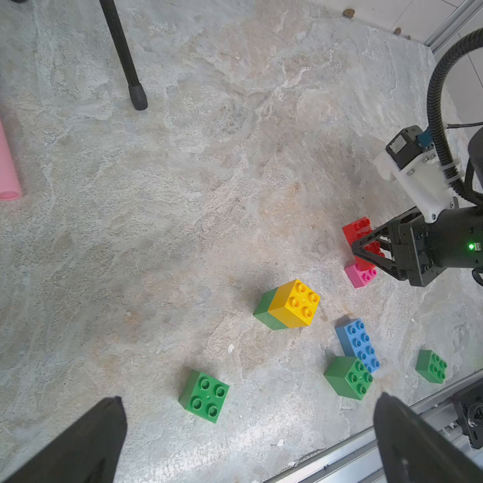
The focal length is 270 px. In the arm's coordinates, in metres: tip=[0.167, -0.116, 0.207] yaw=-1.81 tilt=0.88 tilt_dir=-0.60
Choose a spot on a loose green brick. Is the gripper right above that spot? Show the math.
Loose green brick: pixel (204, 395)
Going straight down, the gripper lands at: (172, 373)
Gap right in the image: about 0.023 m
Gap up in the image: about -0.016 m
Image right, in the arm's axes = (cos(yaw), sin(yaw)) = (cos(-1.81), sin(-1.81)) = (-0.237, -0.972)
Image up, in the arm's axes = (-sin(yaw), cos(yaw)) = (0.972, -0.237)
Move = gap right * image right + gap up * image up = 0.023 * (-0.237, -0.972) + (-0.016) * (0.972, -0.237) = (-0.021, -0.019) m
Goal = tip + move = (0.167, -0.116) + (-0.021, -0.019) = (0.146, -0.135) m
Distance to move = sqrt((-0.021)^2 + (-0.019)^2) = 0.028 m
Lined up (within 0.02 m)? 0.028 >= 0.02, so no
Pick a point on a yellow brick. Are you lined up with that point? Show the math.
Yellow brick: pixel (295, 302)
Going straight down, the gripper lands at: (172, 373)
Gap right in the image: about 0.098 m
Gap up in the image: about 0.059 m
Image right, in the arm's axes = (cos(yaw), sin(yaw)) = (cos(-1.81), sin(-1.81)) = (-0.237, -0.972)
Image up, in the arm's axes = (-sin(yaw), cos(yaw)) = (0.972, -0.237)
Move = gap right * image right + gap up * image up = 0.098 * (-0.237, -0.972) + 0.059 * (0.972, -0.237) = (0.034, -0.109) m
Goal = tip + move = (0.167, -0.116) + (0.034, -0.109) = (0.201, -0.225) m
Distance to move = sqrt(0.034^2 + (-0.109)^2) = 0.114 m
Lined up (within 0.02 m)? 0.114 >= 0.02, so no
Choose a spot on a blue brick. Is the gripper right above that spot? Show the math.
Blue brick: pixel (358, 342)
Going straight down, the gripper lands at: (172, 373)
Gap right in the image: about 0.223 m
Gap up in the image: about 0.028 m
Image right, in the arm's axes = (cos(yaw), sin(yaw)) = (cos(-1.81), sin(-1.81)) = (-0.237, -0.972)
Image up, in the arm's axes = (-sin(yaw), cos(yaw)) = (0.972, -0.237)
Move = gap right * image right + gap up * image up = 0.223 * (-0.237, -0.972) + 0.028 * (0.972, -0.237) = (-0.026, -0.223) m
Goal = tip + move = (0.167, -0.116) + (-0.026, -0.223) = (0.141, -0.339) m
Distance to move = sqrt((-0.026)^2 + (-0.223)^2) = 0.225 m
Lined up (within 0.02 m)? 0.225 >= 0.02, so no
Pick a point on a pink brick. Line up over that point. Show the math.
Pink brick: pixel (360, 275)
Going straight down, the gripper lands at: (172, 373)
Gap right in the image: about 0.241 m
Gap up in the image: about 0.111 m
Image right, in the arm's axes = (cos(yaw), sin(yaw)) = (cos(-1.81), sin(-1.81)) = (-0.237, -0.972)
Image up, in the arm's axes = (-sin(yaw), cos(yaw)) = (0.972, -0.237)
Move = gap right * image right + gap up * image up = 0.241 * (-0.237, -0.972) + 0.111 * (0.972, -0.237) = (0.051, -0.261) m
Goal = tip + move = (0.167, -0.116) + (0.051, -0.261) = (0.218, -0.377) m
Distance to move = sqrt(0.051^2 + (-0.261)^2) = 0.266 m
Lined up to begin with (within 0.02 m)? 0.266 >= 0.02, so no
